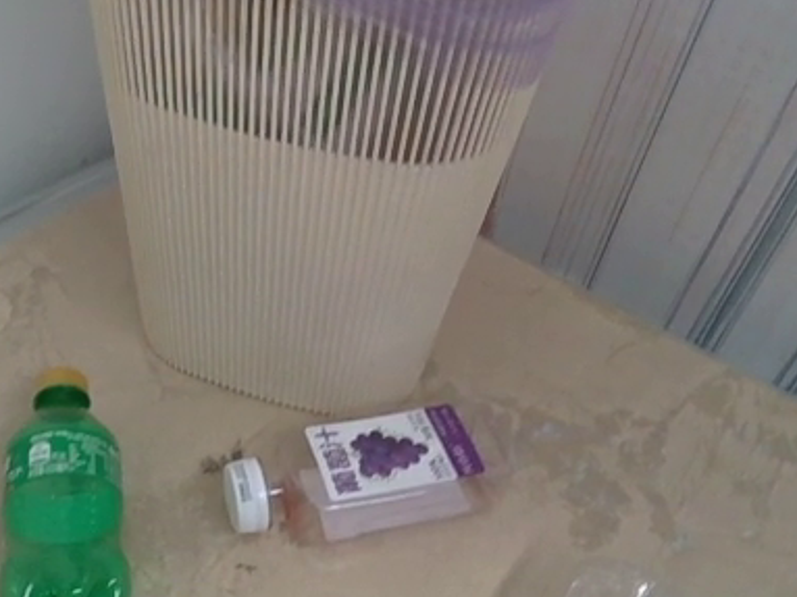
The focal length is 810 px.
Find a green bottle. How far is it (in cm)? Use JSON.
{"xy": [63, 585], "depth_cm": 37.4}
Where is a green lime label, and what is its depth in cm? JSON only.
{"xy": [59, 450], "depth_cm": 41.5}
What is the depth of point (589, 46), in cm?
61.5
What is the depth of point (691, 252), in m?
0.645
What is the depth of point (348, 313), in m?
0.455
